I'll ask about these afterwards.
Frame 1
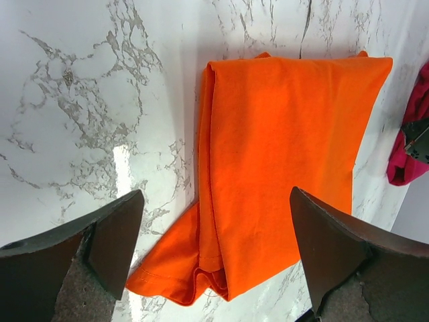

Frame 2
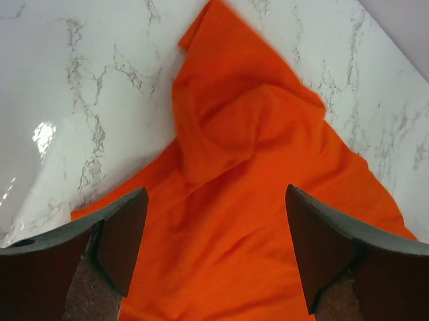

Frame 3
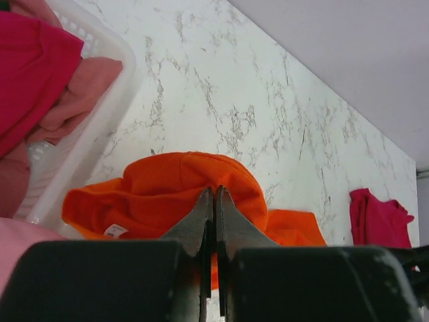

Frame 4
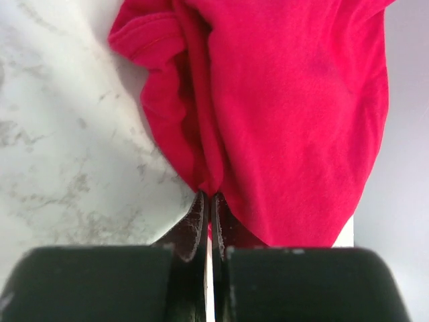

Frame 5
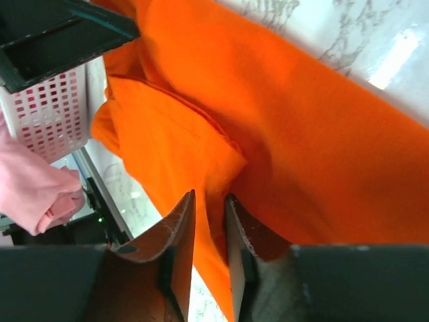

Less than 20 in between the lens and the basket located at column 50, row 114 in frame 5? yep
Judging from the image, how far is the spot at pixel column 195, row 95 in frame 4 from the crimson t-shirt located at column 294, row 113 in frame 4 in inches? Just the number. 2.6
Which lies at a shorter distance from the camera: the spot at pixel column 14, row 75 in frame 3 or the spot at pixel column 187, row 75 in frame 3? spot at pixel column 14, row 75 in frame 3
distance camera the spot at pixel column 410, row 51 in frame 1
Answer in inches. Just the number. 14.1
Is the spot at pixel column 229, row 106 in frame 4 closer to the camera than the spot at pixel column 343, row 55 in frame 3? yep
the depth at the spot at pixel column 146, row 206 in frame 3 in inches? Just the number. 6.7
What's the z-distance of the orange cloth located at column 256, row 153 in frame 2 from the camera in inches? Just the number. 11.9
